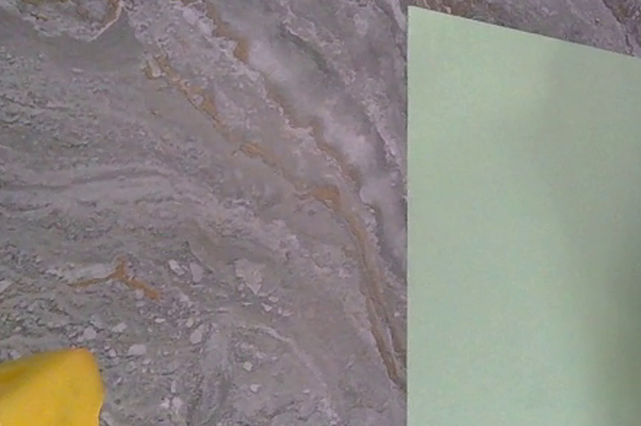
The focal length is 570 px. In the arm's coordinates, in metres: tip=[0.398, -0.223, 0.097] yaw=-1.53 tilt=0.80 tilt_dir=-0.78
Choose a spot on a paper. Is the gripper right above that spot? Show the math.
Paper: pixel (546, 141)
Going straight down, the gripper lands at: (209, 310)
Gap right in the picture ~ 0.143 m
Gap up in the picture ~ 0.055 m
Picture right, in the arm's axes = (cos(yaw), sin(yaw)) = (cos(-1.53), sin(-1.53)) = (0.041, -0.999)
Picture up, in the arm's axes = (-sin(yaw), cos(yaw)) = (0.999, 0.041)
Move = gap right * picture right + gap up * picture up = 0.143 * (0.041, -0.999) + 0.055 * (0.999, 0.041) = (0.061, -0.141) m
New position = tip + move = (0.398, -0.223) + (0.061, -0.141) = (0.459, -0.364) m
Distance to move = sqrt(0.061**2 + (-0.141)**2) = 0.154 m
Lined up (within 0.02 m)? 0.154 >= 0.02, so no
